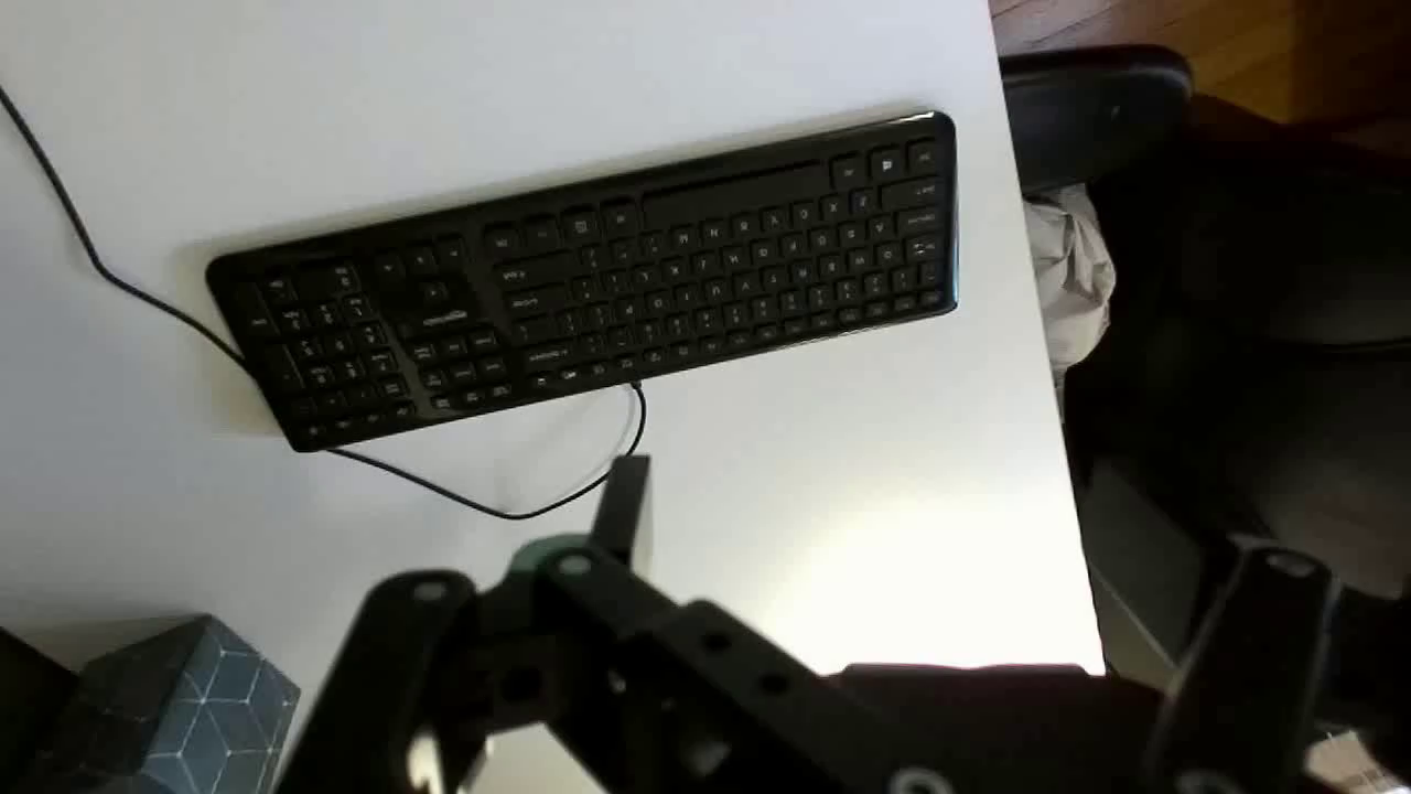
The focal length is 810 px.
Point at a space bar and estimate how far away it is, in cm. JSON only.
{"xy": [684, 205], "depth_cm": 48.7}
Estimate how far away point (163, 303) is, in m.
0.484
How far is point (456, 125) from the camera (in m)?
0.453
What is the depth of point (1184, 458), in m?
0.774
